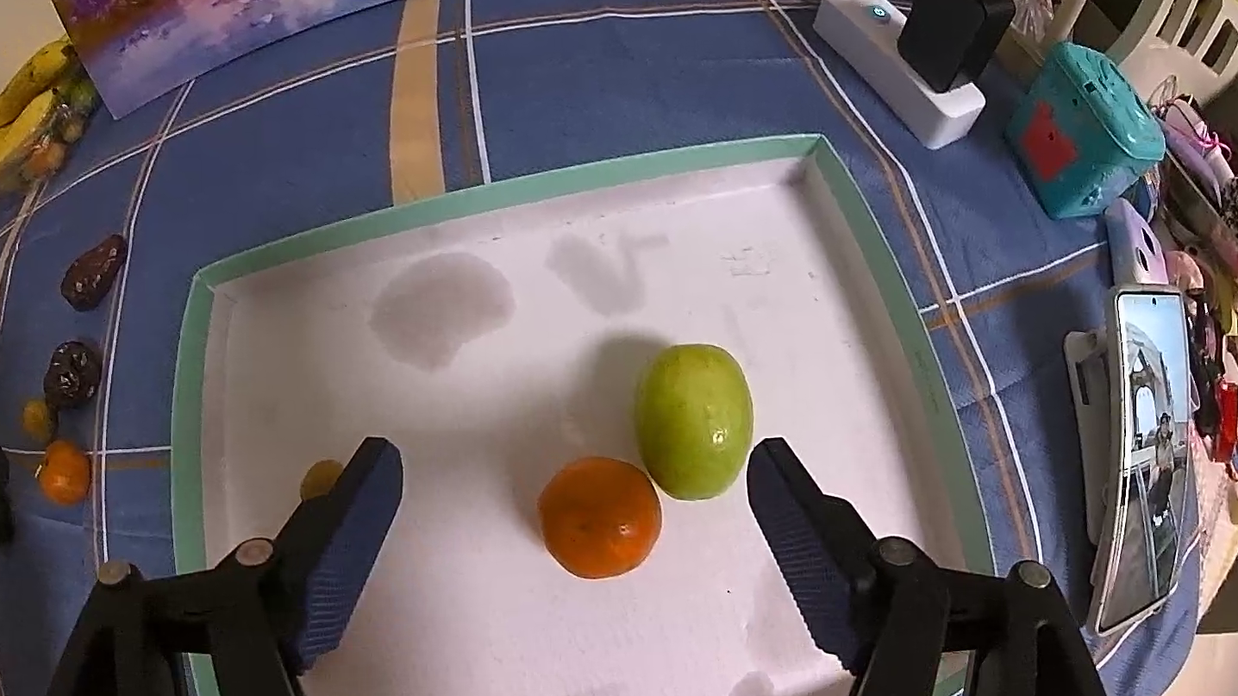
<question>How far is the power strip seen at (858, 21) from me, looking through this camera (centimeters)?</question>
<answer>24.7 cm</answer>
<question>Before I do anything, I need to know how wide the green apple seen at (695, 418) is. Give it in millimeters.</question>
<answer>37 mm</answer>
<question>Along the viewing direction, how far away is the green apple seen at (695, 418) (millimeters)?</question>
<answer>152 mm</answer>
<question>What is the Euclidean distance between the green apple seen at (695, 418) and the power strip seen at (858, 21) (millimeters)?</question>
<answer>260 mm</answer>
